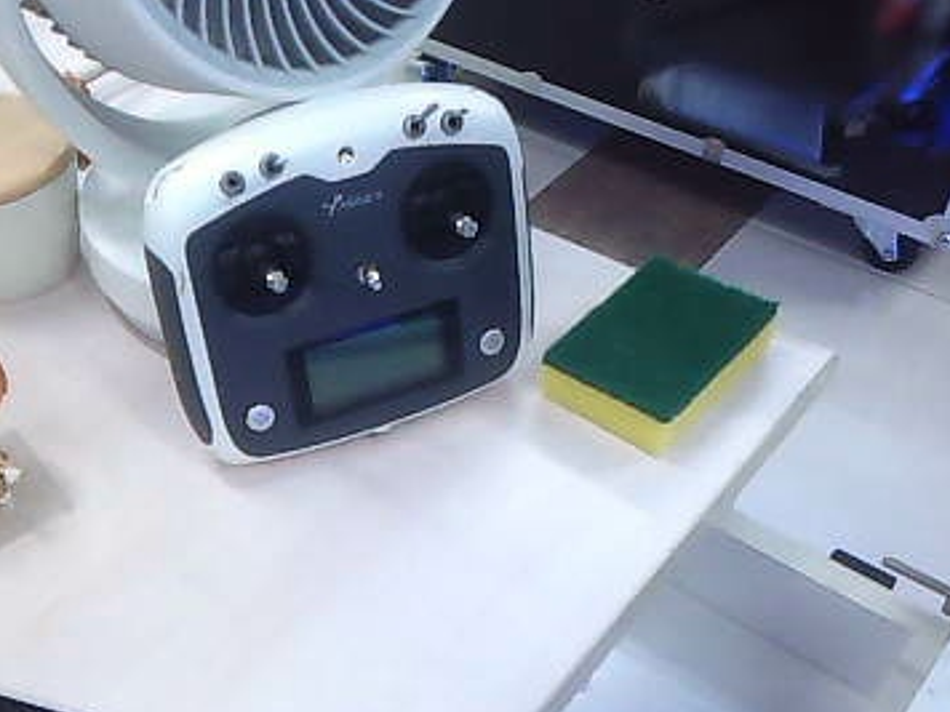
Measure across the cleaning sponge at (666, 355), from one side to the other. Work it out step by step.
Physical size ≈ 7.5 cm
Edges: (608, 297), (712, 401)
Size in the image = √((712 − 608)² + (401 − 297)²) = 147 px
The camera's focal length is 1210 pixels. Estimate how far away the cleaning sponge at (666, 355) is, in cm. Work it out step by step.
Distance = focal length × physical size / size in the image = 1210 × 7.5 / 147 = 61.7 cm
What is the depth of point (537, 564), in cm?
53.0
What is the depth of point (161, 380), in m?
0.634
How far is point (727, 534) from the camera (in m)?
0.624
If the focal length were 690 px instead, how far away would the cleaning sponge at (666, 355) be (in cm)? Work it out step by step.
Distance = focal length × physical size / size in the image = 690 × 7.5 / 147 = 35.2 cm
